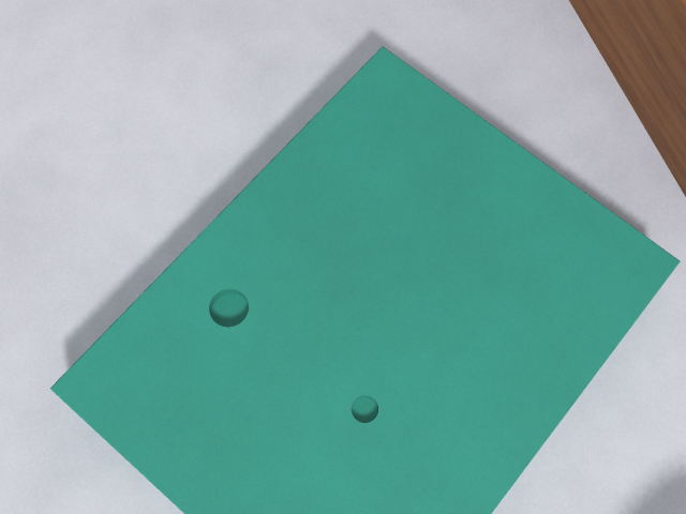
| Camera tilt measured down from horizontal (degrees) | 71 |
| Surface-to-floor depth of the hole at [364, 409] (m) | 0.004 |
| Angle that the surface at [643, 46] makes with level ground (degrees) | 90 |
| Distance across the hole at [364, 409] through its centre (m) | 0.008 |
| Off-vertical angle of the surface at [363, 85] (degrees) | 90 |
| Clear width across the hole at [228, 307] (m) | 0.012 |
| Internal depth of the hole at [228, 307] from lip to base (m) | 0.005 |
